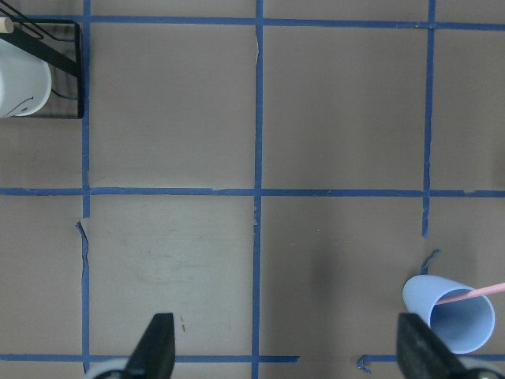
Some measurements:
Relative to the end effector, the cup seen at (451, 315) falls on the right.
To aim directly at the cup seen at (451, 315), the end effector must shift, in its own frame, down.
